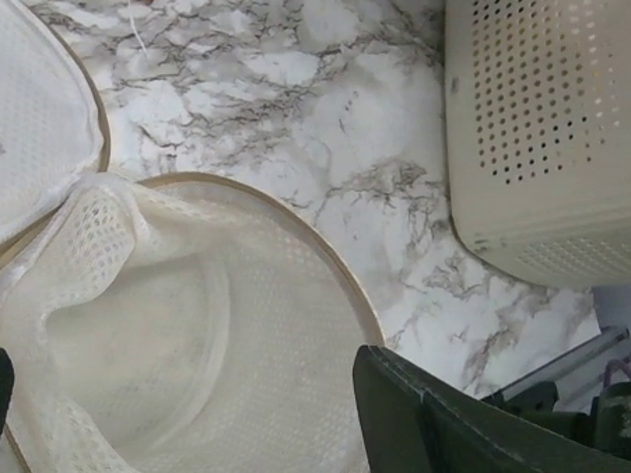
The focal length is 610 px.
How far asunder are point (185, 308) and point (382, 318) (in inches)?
7.29

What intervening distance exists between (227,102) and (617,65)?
0.28m

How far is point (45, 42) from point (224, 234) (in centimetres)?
13.3

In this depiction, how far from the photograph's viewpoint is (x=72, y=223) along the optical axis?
8.78 inches

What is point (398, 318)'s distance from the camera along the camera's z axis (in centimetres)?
49.2

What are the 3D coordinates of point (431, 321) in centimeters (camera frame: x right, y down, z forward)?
(9.4, 7.1, 52.5)

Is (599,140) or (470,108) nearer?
(599,140)

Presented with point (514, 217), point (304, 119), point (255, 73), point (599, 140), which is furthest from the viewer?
point (514, 217)

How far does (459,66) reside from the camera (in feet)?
1.92

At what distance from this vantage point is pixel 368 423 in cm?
13.8

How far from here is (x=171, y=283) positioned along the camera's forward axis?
13.32 inches

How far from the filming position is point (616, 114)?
1.563 ft

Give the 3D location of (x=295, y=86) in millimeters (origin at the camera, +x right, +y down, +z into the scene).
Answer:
(-16, -109, 453)

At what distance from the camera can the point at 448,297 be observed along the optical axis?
0.55m

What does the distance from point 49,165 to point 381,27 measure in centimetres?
36.4

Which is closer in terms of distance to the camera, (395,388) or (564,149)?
(395,388)

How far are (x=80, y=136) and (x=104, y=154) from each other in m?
0.01

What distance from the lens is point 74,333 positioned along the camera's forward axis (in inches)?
11.50

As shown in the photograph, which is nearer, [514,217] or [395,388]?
[395,388]

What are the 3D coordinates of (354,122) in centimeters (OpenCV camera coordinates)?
(2.8, -8.9, 49.6)

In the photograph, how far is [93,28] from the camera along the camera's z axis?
0.34m

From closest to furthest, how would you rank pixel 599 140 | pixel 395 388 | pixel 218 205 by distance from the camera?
1. pixel 395 388
2. pixel 218 205
3. pixel 599 140

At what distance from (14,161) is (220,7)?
0.683 ft
